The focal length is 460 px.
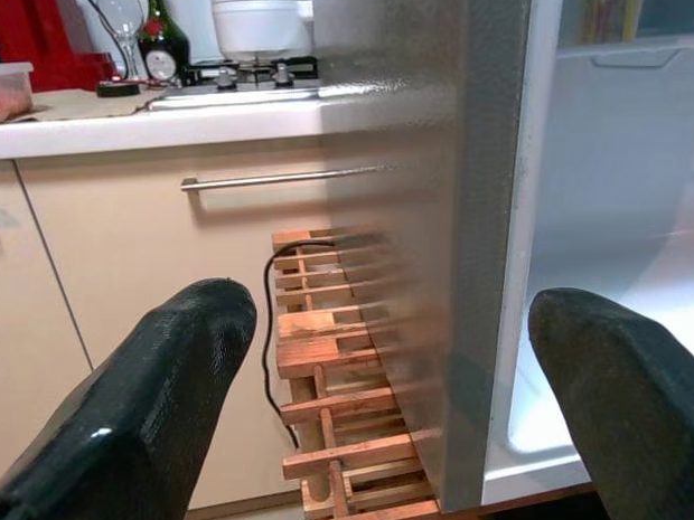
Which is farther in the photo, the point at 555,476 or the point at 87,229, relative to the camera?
the point at 87,229

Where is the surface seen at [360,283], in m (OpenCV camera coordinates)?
(0.013, 0.021, 0.413)

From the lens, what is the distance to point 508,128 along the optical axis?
168 millimetres

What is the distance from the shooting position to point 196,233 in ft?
2.09

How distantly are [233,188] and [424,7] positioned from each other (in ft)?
1.55

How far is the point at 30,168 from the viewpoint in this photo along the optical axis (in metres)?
0.58

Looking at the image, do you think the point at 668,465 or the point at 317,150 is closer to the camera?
the point at 668,465

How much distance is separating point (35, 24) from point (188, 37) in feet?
0.85

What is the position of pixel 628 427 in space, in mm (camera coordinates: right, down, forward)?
(43, 26, 68)

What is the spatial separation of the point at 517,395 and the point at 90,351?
64.7 cm

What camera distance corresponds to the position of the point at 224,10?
836 millimetres

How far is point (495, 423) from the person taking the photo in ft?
0.77

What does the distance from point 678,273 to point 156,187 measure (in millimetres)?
600

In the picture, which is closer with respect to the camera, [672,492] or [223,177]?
[672,492]

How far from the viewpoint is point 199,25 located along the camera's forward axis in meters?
0.91

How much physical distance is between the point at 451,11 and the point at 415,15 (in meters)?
0.04

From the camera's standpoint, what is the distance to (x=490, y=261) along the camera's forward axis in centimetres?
19.1

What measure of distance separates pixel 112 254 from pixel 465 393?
0.57 metres

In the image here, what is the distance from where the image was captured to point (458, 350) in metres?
0.21

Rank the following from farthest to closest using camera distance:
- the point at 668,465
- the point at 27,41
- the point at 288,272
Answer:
the point at 27,41
the point at 288,272
the point at 668,465

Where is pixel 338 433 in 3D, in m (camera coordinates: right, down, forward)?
(-0.006, 0.126, 0.332)

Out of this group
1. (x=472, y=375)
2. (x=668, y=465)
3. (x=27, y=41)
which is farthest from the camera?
(x=27, y=41)

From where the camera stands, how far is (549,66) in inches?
6.36
